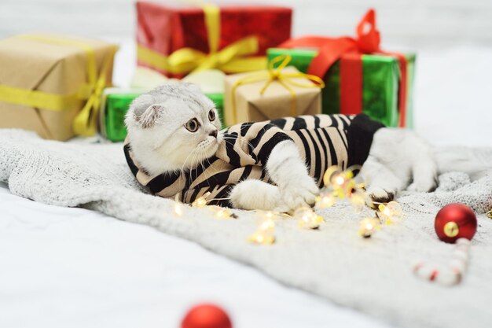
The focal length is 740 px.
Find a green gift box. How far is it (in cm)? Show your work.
Location: (372, 84)
Edges: (266, 53), (411, 98)
Size in pixels = √((411 − 266)² + (98 − 53)²) = 152 px
Actual size ≈ 20.7 cm
Distance from the camera = focal length × actual size ÷ size in pixels = 740 × 20.7 ÷ 152 = 100.8 cm
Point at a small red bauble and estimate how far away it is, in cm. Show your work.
Location: (455, 222)
Edges: (434, 227), (475, 218)
Size in pixels = √((475 − 434)² + (227 − 218)²) = 42 px
Actual size ≈ 4.1 cm
Distance from the camera = focal length × actual size ÷ size in pixels = 740 × 4.1 ÷ 42 = 72.2 cm
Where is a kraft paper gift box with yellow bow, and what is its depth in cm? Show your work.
Location: (271, 94)
Edges: (224, 100), (323, 86)
Size in pixels = √((323 − 224)² + (100 − 86)²) = 100 px
Actual size ≈ 13.2 cm
Distance from the camera = focal length × actual size ÷ size in pixels = 740 × 13.2 ÷ 100 = 97.7 cm
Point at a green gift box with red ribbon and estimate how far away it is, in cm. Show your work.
Location: (357, 74)
Edges: (286, 41), (412, 102)
Size in pixels = √((412 − 286)² + (102 − 41)²) = 140 px
Actual size ≈ 19.4 cm
Distance from the camera = focal length × actual size ÷ size in pixels = 740 × 19.4 ÷ 140 = 102.5 cm
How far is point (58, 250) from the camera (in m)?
0.699
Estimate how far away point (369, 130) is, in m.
0.899
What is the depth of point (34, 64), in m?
0.971
